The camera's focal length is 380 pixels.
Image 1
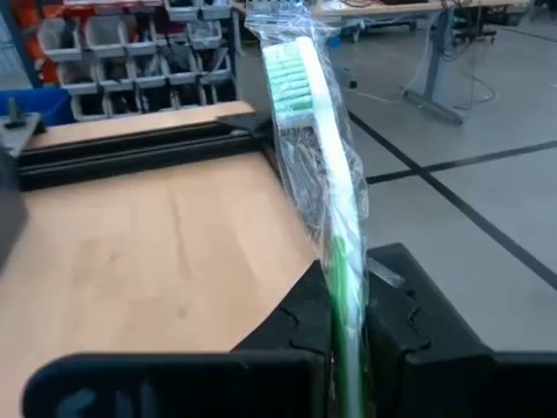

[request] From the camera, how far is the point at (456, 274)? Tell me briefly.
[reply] The point at (456, 274) sits about 1.43 meters away.
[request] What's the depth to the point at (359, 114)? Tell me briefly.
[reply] Close to 2.81 meters.
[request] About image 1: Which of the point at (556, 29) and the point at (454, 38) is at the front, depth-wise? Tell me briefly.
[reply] The point at (454, 38), by the look of it.
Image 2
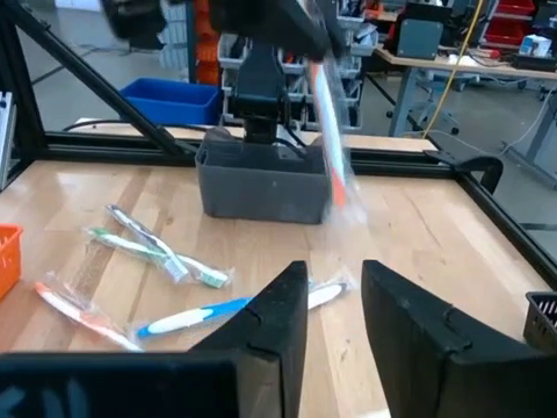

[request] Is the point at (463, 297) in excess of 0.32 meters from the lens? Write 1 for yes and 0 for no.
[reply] 1
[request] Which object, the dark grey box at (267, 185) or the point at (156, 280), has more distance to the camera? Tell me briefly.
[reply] The dark grey box at (267, 185) is the farther one.
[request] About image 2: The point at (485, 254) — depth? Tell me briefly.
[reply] About 0.49 meters from the camera.
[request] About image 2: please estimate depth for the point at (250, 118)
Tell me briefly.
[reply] Estimated at 0.60 meters.
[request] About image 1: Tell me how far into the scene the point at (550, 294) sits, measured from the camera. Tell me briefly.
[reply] The point at (550, 294) sits about 1.33 meters away.
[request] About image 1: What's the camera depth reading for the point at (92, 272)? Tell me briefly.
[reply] It's about 0.32 meters away.
